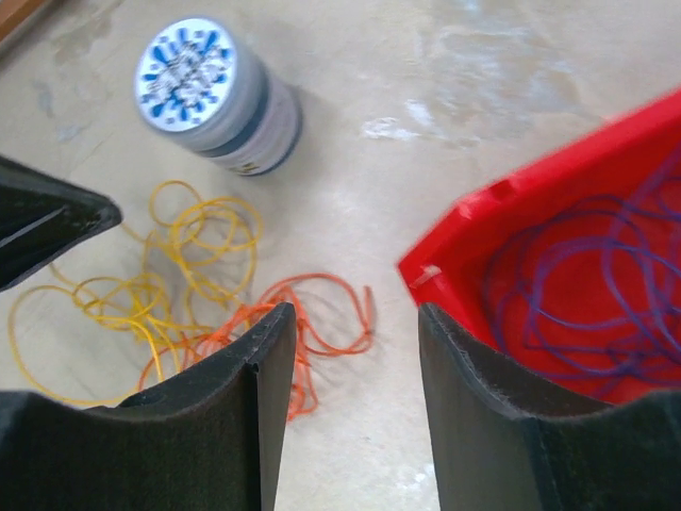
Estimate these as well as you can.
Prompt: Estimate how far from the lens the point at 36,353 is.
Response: 13.4 in or so.

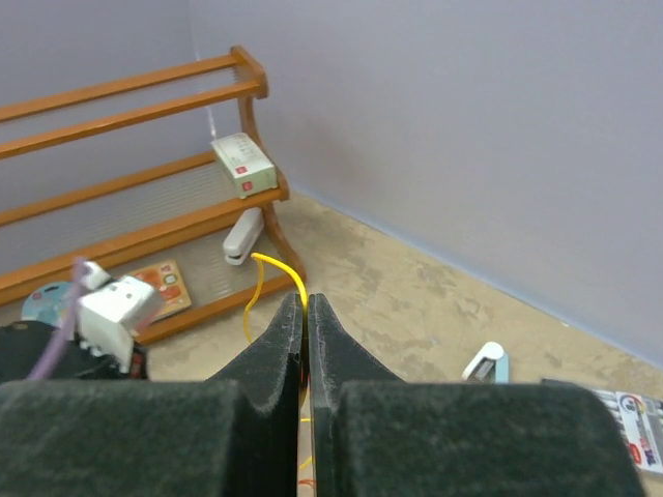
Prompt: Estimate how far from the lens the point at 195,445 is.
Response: 1.2 in or so.

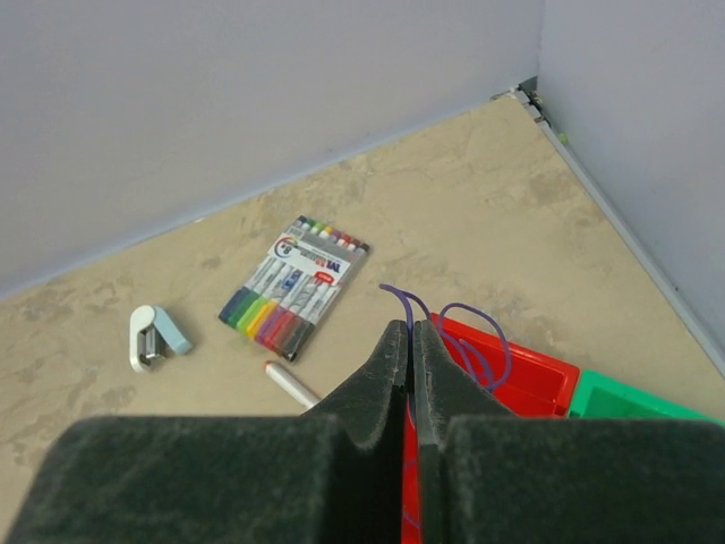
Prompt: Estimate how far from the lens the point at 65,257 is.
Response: 24.0 in or so.

